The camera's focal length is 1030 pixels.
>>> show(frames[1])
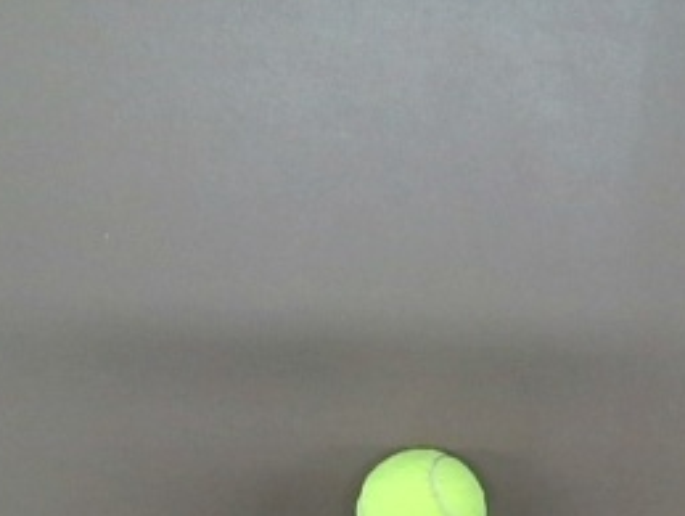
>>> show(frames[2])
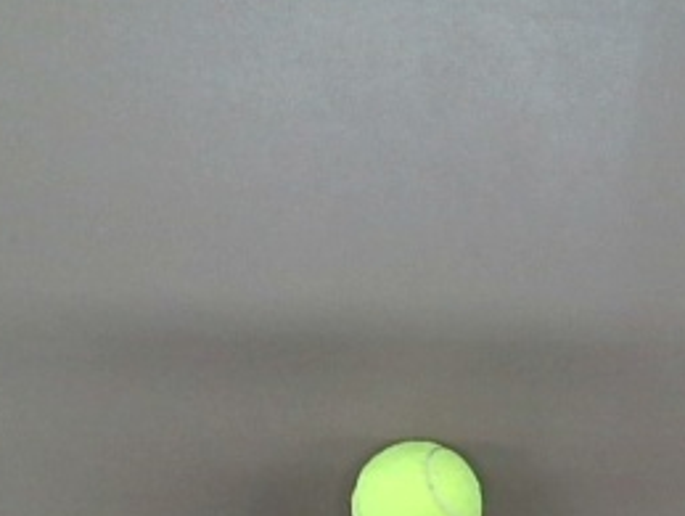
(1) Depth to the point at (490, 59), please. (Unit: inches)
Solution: Its depth is about 20.1 inches.
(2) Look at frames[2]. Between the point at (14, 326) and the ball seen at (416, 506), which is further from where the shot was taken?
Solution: The point at (14, 326) lies farther out.
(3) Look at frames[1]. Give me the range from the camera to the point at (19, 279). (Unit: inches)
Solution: Roughly 21.2 inches from the viewpoint.
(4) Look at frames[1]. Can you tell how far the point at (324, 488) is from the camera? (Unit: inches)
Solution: 21.2 inches from the camera.
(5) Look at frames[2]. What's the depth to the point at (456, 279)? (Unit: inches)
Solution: It's about 20.6 inches away.
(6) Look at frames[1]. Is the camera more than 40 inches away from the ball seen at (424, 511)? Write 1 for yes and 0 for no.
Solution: 0
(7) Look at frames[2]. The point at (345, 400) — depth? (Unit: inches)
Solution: 21.0 inches or so.
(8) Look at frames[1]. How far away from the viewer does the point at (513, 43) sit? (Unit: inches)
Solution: Approximately 20.1 inches.
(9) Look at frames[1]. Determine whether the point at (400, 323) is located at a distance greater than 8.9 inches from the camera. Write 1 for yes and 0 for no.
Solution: 1
